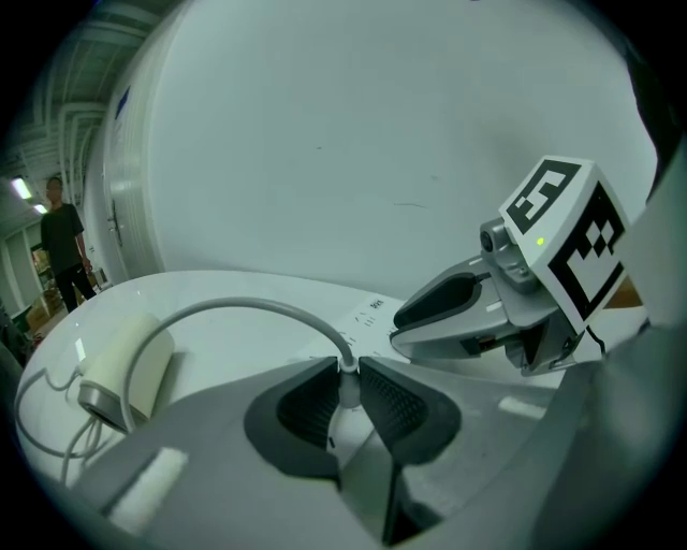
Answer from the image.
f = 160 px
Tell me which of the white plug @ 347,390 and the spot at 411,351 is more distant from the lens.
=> The spot at 411,351.
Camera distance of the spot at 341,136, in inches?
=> 8.6 in.
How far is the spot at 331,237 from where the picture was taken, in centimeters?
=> 29.5 cm.
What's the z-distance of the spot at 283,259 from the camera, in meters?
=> 0.331 m.
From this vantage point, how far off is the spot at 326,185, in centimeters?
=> 25.6 cm.
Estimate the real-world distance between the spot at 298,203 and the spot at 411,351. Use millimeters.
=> 287 mm.
